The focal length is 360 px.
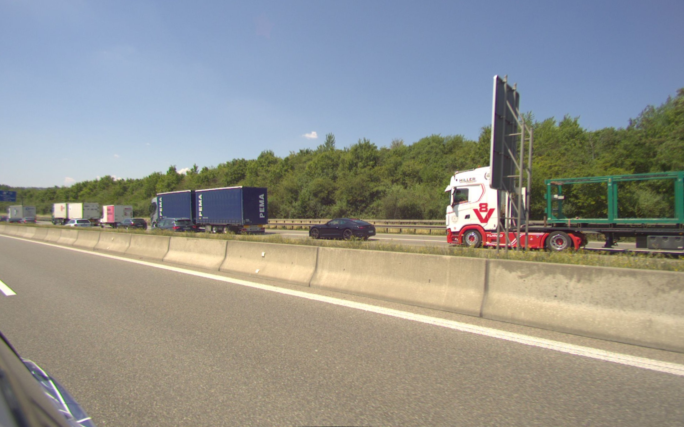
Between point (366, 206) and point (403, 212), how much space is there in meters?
6.21

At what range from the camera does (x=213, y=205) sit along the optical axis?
31967 millimetres

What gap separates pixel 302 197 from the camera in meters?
50.5

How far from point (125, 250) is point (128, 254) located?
0.77 meters

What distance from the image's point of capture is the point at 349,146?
57.5m

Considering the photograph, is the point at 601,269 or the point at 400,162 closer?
the point at 601,269

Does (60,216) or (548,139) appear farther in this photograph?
(60,216)

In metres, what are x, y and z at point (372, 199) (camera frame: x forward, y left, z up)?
(45.89, -4.65, 1.55)

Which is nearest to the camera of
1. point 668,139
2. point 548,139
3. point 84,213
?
point 668,139

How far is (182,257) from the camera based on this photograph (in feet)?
36.8

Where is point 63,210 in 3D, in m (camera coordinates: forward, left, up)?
(65.12, 50.08, 0.35)

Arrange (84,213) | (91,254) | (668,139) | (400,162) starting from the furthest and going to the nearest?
(84,213), (400,162), (668,139), (91,254)

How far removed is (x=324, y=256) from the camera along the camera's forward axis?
733cm

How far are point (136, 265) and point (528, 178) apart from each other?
11205 mm

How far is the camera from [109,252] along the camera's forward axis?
15.3 metres

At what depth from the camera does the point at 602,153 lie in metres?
32.8

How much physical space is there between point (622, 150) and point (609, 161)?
53.5 inches

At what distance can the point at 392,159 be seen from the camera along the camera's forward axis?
2012 inches

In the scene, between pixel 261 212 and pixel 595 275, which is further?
pixel 261 212

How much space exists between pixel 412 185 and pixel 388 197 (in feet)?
15.1

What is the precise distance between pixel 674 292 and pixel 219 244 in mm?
9306

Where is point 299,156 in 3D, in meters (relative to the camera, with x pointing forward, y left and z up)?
(72.37, 7.56, 11.09)

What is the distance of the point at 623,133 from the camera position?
34.3 m
